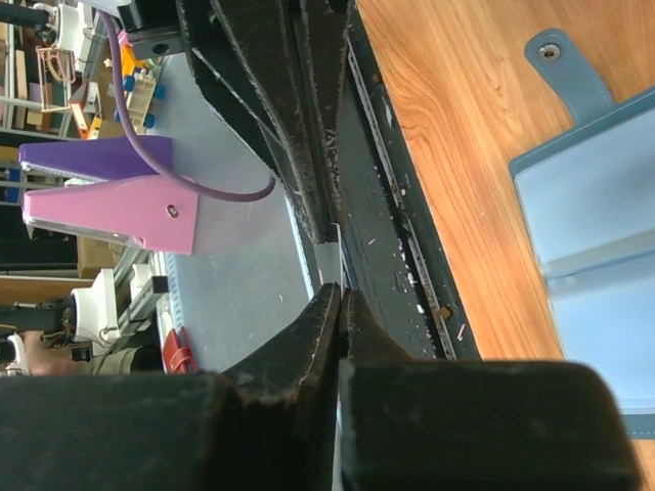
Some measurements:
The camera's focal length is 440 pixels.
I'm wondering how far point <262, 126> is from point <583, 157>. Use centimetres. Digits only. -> 16.5
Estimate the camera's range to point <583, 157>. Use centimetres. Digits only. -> 21.5
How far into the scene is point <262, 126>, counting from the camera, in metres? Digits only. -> 0.156
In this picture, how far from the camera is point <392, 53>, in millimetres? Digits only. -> 340
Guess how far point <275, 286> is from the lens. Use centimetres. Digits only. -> 47.8
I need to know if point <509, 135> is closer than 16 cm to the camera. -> no
